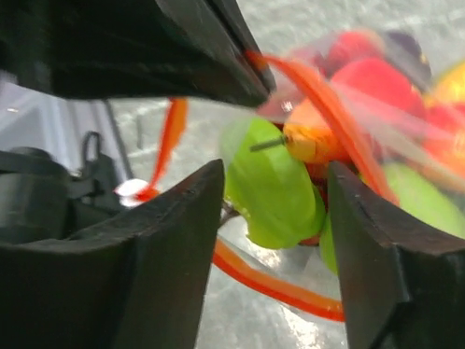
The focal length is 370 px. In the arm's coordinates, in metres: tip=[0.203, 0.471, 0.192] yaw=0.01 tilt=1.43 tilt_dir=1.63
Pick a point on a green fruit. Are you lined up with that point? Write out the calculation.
Green fruit: pixel (268, 188)
Where the gripper would land if lowered vertically: (312, 213)
Error right in the picture: about -0.020 m
Error up in the picture: about 0.011 m
Picture right, in the arm's axes = (cos(yaw), sin(yaw)) = (cos(0.01), sin(0.01)) = (1.000, 0.010)
Picture up, in the arm's axes = (-sin(yaw), cos(yaw)) = (-0.010, 1.000)
Move = error right * picture right + error up * picture up = -0.020 * (1.000, 0.010) + 0.011 * (-0.010, 1.000) = (-0.020, 0.011) m
Goal = tip + move = (0.203, 0.471) + (-0.020, 0.011) = (0.183, 0.482) m
Length of the move = sqrt((-0.020)^2 + 0.011^2) = 0.023 m
Lined up (within 0.02 m)? 0.023 >= 0.02, so no
